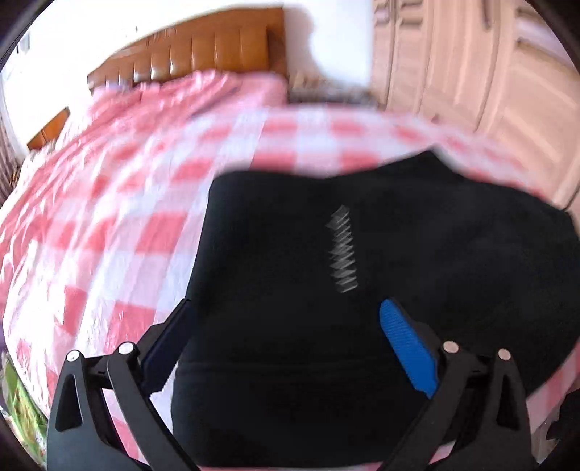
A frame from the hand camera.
Question: If you measured from the camera, how much farther would the brown padded headboard near [203, 54] be than the black pants near [363, 308]?
Answer: 91.0 cm

Question: Tell me the distance from the viewpoint to the small grey logo near [343, 250].
Answer: 16.8 cm

Question: distance from camera to the checked bed cover near [109, 217]?
Answer: 23.0 cm

